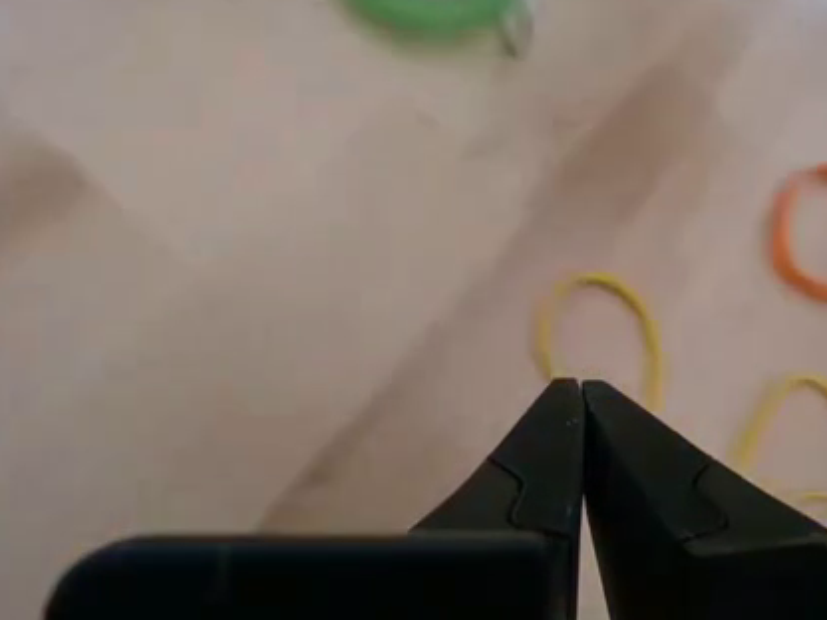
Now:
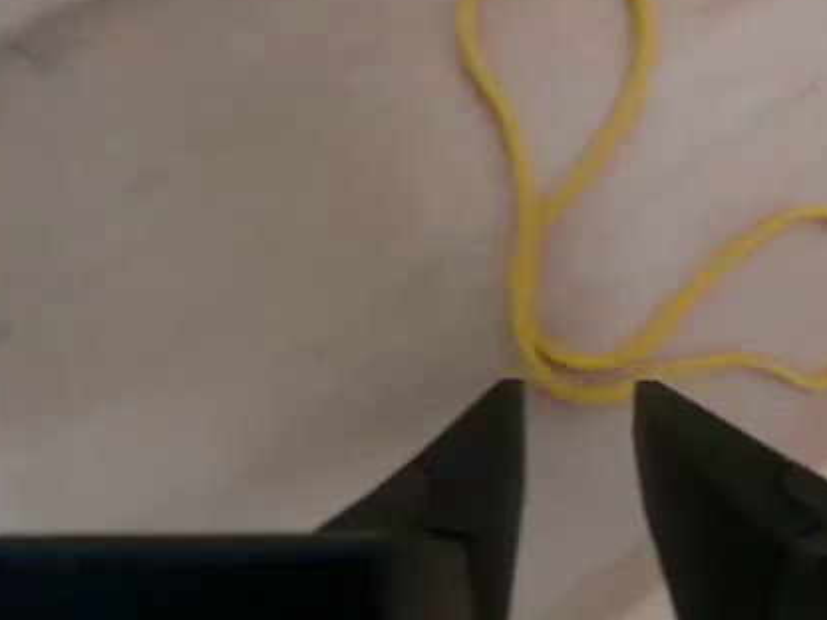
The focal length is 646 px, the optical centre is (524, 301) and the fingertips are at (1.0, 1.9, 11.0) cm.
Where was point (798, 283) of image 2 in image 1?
[803, 430]
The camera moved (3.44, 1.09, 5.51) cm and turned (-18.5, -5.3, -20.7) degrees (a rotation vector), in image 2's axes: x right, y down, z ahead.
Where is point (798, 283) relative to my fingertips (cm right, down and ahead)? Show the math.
Same point in image 1: (803, 430)
Lens distortion: small
Without the rotation = (803, 430) rotated by (18.5, 5.3, 20.7) degrees = (837, 326)
Shift in y = 326 - 283 = 43 px
Pixels from centre = 326 - 301 = 25 px
Depth = (focal length * move down - pixels from centre * move ahead) / shift = (646 * 1.09 - 25 * 5.51) / 43 = (704.14 - 137.75) / 43 = 566.39 / 43 = 13.2 cm
Right of the camera = (x - centre x) * depth / focal length = (798 - 524) * 13.2 / 646 = 5.6 cm
Down from the camera = (y - centre y) * depth / focal length = (283 - 301) * 13.2 / 646 = -0.4 cm
Offset = (right, down, depth) - fingertips = (5.6, -0.4, 13.2) - (1.0, 1.9, 11.0) = (4.6, -2.3, 2.2) cm
Between the fingers? no
